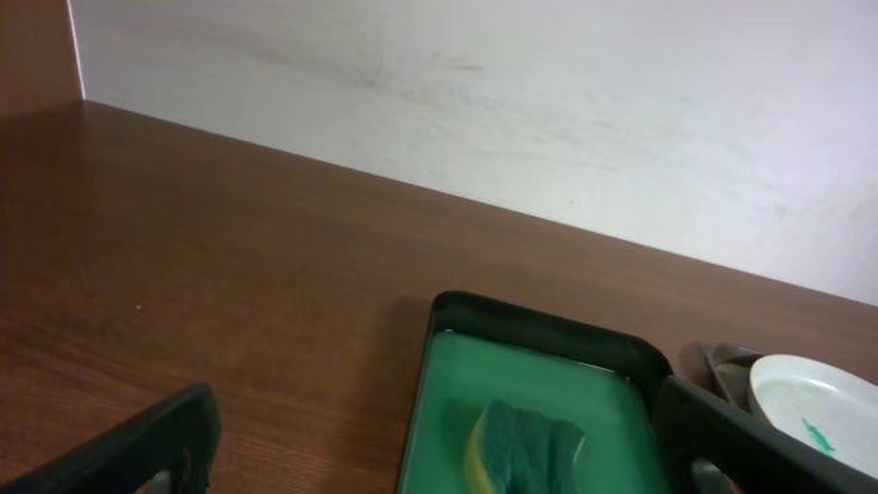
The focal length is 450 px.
Would the gripper still be short of the green sponge @ (523, 445) after advancing 9 inches in the direction it points? (yes/no) -> no
Lateral shift needed to align the end effector with the green sponge @ (523, 445), in inches? Round it. Don't use digits. -> right two inches
